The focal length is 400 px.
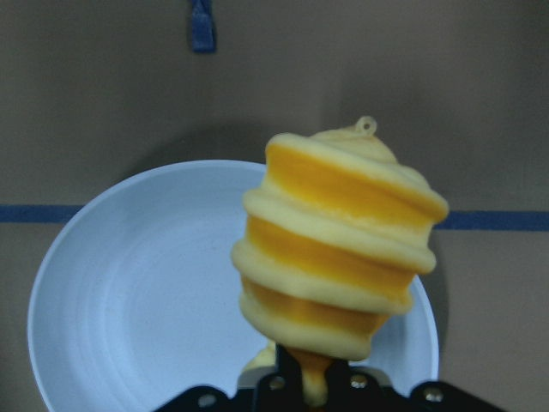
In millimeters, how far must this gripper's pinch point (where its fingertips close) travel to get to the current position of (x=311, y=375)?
47

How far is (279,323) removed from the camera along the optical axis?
0.11 m

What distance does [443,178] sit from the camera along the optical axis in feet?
0.62

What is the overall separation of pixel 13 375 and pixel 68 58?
18.3 cm

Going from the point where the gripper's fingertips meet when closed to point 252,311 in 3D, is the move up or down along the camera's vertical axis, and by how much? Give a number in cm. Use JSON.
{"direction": "up", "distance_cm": 2.9}

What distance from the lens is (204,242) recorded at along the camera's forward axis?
7.92 inches

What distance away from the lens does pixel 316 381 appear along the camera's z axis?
0.11m

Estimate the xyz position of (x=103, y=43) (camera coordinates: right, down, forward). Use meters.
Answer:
(-0.082, -0.074, 0.184)

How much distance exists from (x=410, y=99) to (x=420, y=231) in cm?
8.9

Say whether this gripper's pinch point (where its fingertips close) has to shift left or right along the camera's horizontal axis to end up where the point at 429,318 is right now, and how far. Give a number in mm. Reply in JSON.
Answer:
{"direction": "right", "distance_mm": 64}

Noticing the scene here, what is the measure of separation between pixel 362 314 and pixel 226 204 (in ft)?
0.33

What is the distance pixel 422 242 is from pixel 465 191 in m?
0.09

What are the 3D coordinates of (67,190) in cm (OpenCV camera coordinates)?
(-10.8, -0.7, 20.2)

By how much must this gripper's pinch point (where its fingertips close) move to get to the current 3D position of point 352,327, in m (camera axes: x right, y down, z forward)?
(0.010, -0.025, -0.047)

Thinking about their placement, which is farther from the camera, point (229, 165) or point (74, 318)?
point (74, 318)

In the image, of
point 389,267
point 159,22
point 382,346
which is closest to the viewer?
point 389,267

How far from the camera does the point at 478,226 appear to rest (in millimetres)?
194

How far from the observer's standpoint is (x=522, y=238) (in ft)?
0.64

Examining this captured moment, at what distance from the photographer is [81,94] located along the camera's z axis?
190mm

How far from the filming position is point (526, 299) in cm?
20.1

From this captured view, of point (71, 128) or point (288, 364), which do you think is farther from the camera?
point (71, 128)

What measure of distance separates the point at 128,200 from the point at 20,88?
0.07 m

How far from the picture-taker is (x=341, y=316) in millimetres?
111

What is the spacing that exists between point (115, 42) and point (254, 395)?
0.16 m

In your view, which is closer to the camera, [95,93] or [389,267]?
[389,267]

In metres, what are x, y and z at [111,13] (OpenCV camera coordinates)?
(-0.076, -0.086, 0.179)

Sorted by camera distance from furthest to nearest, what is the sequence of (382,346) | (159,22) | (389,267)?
(382,346)
(159,22)
(389,267)
